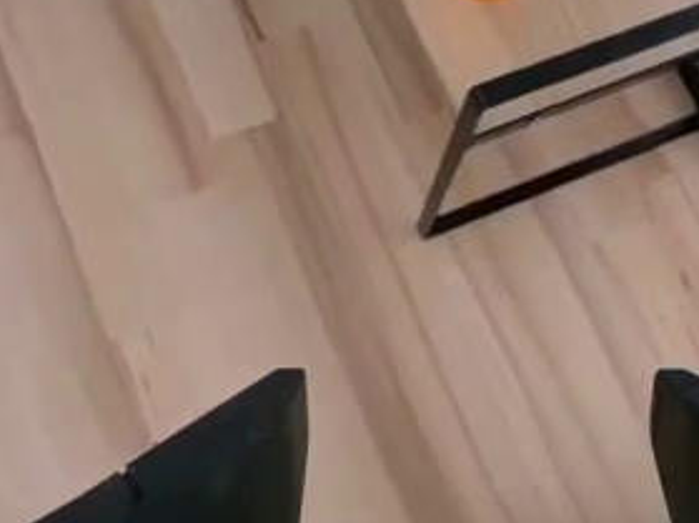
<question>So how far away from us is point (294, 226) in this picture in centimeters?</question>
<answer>47.9</answer>
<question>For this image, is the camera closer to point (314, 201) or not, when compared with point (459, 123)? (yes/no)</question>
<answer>No.</answer>
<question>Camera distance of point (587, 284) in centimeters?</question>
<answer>47.8</answer>
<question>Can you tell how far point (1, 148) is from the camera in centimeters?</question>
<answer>48.2</answer>
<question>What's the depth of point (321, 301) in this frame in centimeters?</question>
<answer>46.9</answer>
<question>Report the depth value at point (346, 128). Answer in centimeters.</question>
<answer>49.5</answer>
